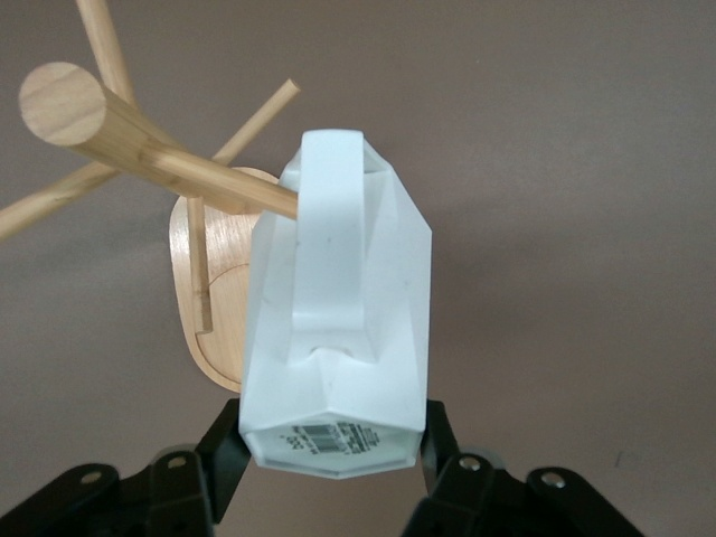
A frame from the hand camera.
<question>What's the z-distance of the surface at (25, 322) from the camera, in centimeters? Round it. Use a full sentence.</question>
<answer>The camera sees the surface at (25, 322) at a depth of 40 centimeters.</answer>
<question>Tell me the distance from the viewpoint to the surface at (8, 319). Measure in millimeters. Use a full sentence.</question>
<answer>The z-distance from the camera to the surface at (8, 319) is 401 millimeters.</answer>
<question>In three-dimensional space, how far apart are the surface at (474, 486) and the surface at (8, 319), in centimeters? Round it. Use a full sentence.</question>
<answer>Measured point to point, the surface at (474, 486) and the surface at (8, 319) are 46 centimeters apart.</answer>
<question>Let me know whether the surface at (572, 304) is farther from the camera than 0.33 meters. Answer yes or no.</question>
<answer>yes</answer>
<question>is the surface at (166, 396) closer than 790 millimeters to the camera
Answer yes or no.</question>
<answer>yes</answer>
